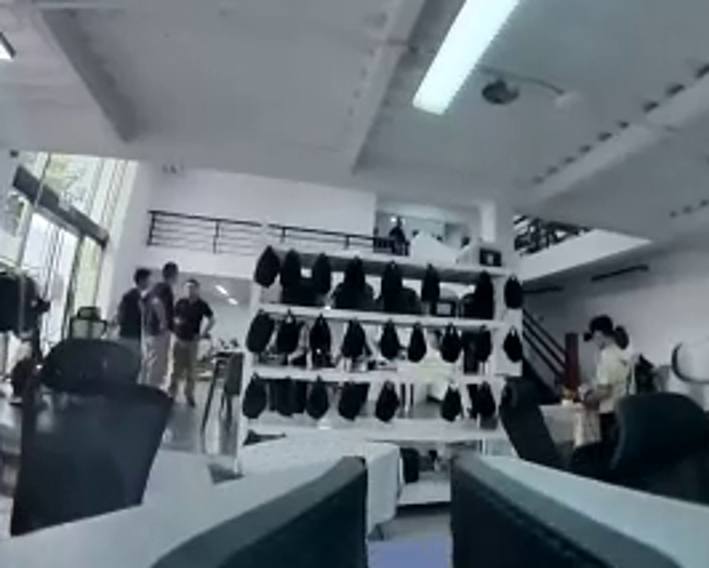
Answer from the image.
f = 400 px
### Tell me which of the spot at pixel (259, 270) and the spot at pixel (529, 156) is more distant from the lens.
spot at pixel (529, 156)

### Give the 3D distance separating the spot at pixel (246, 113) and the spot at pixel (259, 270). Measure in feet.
4.2

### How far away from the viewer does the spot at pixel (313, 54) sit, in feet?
7.4

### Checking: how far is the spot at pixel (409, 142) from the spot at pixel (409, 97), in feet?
2.1

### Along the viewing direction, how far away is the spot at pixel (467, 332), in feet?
9.7

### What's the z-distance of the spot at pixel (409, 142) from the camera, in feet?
10.6

